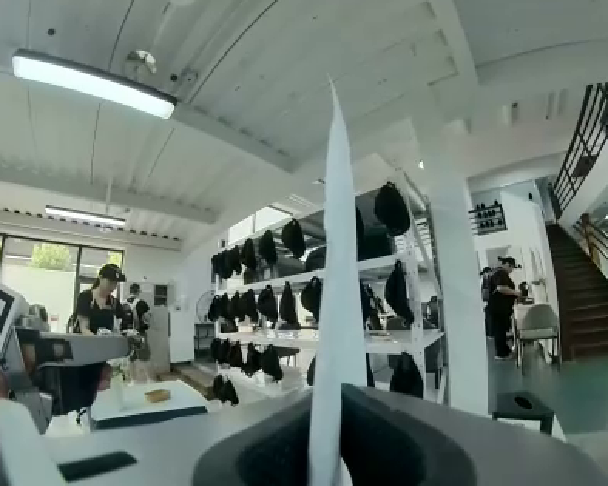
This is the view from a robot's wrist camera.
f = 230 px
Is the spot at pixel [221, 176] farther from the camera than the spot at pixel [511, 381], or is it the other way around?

spot at pixel [221, 176]

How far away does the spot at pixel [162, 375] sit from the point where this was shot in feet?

12.1

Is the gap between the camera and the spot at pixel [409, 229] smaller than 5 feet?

yes

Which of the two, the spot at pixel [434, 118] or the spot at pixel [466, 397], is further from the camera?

spot at pixel [434, 118]

